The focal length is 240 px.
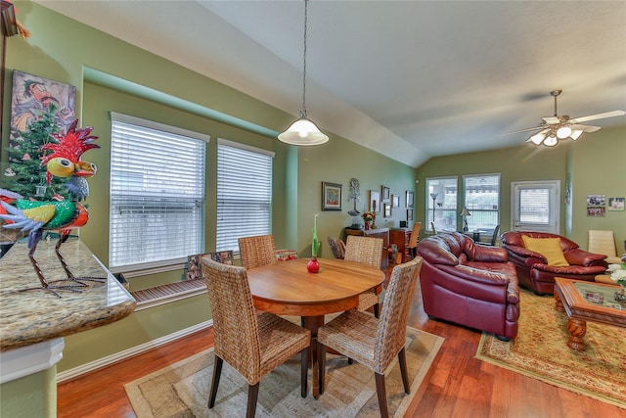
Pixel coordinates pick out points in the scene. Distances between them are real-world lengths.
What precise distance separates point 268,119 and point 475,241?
221 inches

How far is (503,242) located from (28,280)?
599 cm

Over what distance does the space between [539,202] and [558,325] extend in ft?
14.7

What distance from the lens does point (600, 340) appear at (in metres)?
2.45

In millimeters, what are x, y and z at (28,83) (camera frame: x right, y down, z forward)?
(-1942, -856, 1621)

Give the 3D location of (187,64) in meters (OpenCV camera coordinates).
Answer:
(-1.27, -1.47, 2.40)

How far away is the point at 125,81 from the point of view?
210 cm

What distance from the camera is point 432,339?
2.47 m

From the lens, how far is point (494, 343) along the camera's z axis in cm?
239

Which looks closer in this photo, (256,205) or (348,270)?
(348,270)

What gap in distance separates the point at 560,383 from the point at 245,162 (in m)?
3.90

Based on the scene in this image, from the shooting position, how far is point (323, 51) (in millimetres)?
2525

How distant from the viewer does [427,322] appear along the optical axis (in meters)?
2.85

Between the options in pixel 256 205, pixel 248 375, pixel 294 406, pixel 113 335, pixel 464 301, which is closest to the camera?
pixel 248 375

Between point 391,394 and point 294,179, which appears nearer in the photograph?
point 391,394

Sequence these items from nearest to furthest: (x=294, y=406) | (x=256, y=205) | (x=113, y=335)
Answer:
(x=294, y=406) < (x=113, y=335) < (x=256, y=205)

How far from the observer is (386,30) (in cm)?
222

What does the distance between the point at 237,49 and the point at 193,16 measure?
453 mm

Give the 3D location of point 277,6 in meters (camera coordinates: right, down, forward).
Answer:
(-0.30, -1.68, 1.97)

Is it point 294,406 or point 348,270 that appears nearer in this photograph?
point 294,406

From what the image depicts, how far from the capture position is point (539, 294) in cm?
368

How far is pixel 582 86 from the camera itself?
316 cm

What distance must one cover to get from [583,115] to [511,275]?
3.34 m
